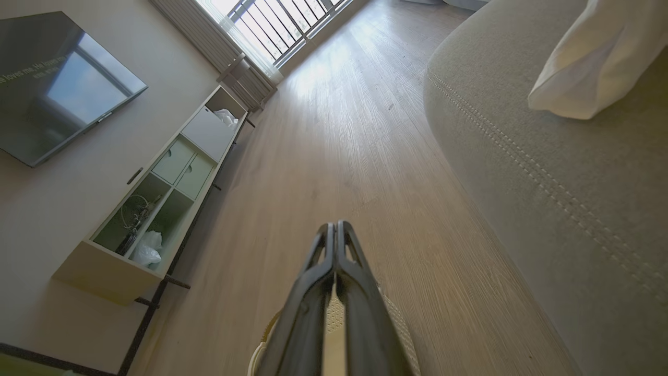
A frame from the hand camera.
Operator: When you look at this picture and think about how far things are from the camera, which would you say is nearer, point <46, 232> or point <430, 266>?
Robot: point <430, 266>
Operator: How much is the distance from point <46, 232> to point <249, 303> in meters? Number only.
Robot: 1.097
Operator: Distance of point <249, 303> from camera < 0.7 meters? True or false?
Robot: False.
